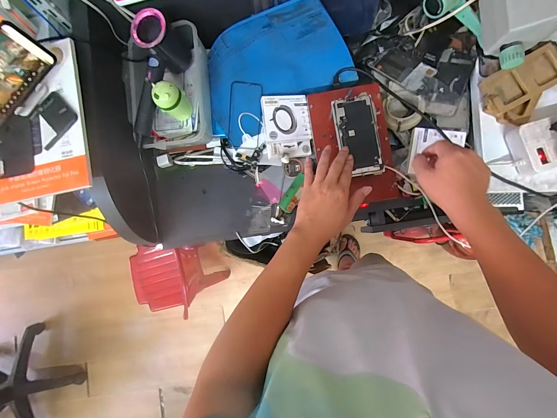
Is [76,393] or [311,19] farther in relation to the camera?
[76,393]

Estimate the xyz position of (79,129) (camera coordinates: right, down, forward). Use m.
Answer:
(-0.338, -0.135, 0.451)

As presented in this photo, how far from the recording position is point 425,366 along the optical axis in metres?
0.226

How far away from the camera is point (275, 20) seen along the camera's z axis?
0.540 metres

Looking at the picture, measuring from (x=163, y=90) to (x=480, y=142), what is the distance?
2.159 ft

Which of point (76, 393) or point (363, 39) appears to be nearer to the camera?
point (363, 39)

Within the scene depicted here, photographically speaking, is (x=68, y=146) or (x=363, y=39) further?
(x=363, y=39)

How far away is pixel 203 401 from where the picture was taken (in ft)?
1.018

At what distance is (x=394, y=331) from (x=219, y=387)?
21.6 centimetres

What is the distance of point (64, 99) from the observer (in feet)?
1.494

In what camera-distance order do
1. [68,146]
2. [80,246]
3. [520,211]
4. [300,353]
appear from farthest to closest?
[80,246] > [520,211] > [68,146] > [300,353]

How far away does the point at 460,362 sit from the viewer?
0.741 feet

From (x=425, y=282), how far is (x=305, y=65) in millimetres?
1290

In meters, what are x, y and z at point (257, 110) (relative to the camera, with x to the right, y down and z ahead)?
(-0.050, -0.232, 0.626)

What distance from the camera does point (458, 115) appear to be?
59.3 centimetres

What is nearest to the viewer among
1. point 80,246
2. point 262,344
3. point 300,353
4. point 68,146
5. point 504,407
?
point 504,407

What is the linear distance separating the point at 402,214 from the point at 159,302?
104.3cm

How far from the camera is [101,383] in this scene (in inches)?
57.86

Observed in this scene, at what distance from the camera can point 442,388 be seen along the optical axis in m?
0.203

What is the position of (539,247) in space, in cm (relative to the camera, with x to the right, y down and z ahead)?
(129.7, 19.1, 132.0)

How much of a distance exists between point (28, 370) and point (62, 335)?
191 millimetres

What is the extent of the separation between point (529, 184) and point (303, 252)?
0.515m

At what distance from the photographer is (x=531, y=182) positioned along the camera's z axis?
0.552 m
